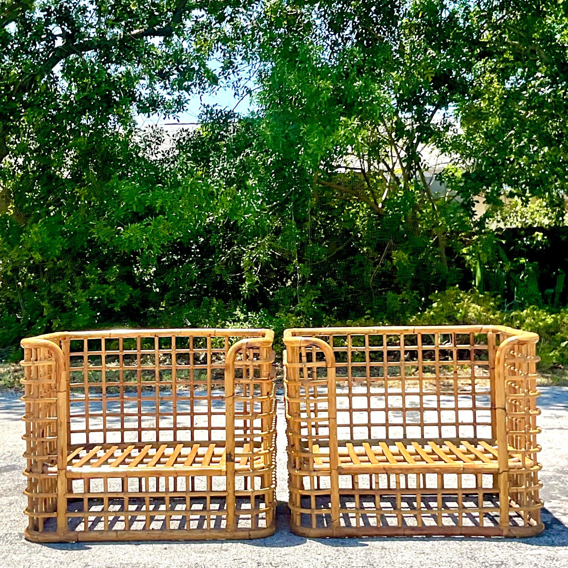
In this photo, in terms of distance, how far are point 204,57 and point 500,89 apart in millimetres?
3714

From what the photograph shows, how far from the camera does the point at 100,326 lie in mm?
9336

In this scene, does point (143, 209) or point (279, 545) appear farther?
point (143, 209)

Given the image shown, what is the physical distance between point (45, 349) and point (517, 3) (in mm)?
8195

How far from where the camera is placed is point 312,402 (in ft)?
10.6

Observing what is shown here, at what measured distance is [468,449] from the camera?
3.60 meters

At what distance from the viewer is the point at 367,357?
3832 millimetres

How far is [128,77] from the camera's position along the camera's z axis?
348 inches

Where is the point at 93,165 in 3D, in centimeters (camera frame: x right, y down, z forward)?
(-240, -149, 920)

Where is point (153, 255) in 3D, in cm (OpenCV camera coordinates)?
(-158, -34, 888)

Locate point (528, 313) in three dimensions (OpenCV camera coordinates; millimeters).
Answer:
(2990, 361, 8953)

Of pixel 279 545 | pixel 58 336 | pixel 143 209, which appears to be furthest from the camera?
pixel 143 209

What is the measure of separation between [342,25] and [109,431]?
6.95m

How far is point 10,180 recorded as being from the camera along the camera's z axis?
9336mm

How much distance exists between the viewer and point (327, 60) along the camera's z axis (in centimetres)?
877

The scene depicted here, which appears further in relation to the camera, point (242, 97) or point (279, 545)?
point (242, 97)

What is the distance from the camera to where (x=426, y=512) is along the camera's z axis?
3.14 meters

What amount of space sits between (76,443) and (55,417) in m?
1.60

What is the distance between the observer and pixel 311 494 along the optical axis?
10.3 feet

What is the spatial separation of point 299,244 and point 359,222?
1.02 meters

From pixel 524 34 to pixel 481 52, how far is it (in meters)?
0.55

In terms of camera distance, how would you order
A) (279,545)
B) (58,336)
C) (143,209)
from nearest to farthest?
(279,545)
(58,336)
(143,209)

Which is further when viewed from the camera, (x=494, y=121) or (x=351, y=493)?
(x=494, y=121)
